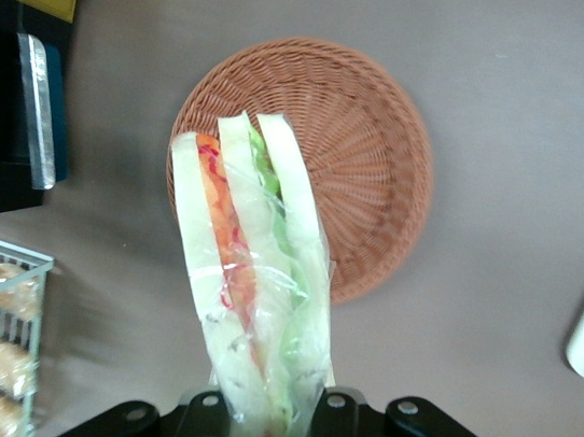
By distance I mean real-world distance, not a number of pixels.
line length pixel (576, 247) to pixel (155, 198): 515 mm
sensor-to-pixel (576, 247) distance: 463 mm
pixel (417, 394) distance from lens: 539 mm
